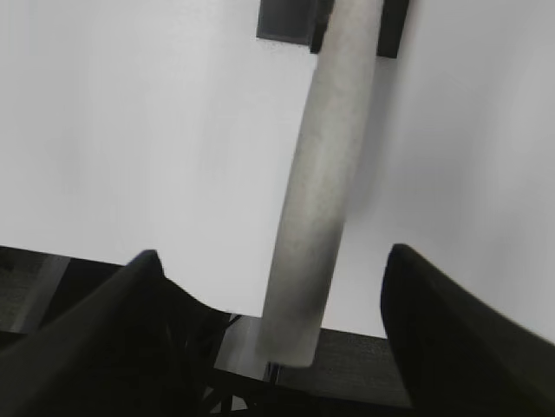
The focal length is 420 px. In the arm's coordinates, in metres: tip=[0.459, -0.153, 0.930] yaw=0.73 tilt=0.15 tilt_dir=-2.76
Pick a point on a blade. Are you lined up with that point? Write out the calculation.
Blade: pixel (316, 192)
Going straight down, the gripper lands at: (275, 278)
Offset right in the image ~ 0.011 m
Offset up in the image ~ 0.026 m
Image right, in the arm's axes = (cos(yaw), sin(yaw)) = (cos(0.73), sin(0.73)) = (0.745, 0.667)
Image up, in the arm's axes = (-sin(yaw), cos(yaw)) = (-0.667, 0.745)
Move = offset right * image right + offset up * image up = 0.011 * (0.745, 0.667) + 0.026 * (-0.667, 0.745) = (-0.009, 0.027) m
New position = tip + move = (0.459, -0.153) + (-0.009, 0.027) = (0.450, -0.126) m
Length of the move = sqrt((-0.009)**2 + 0.027**2) = 0.028 m
Lined up (within 0.02 m)? 0.028 >= 0.02, so no
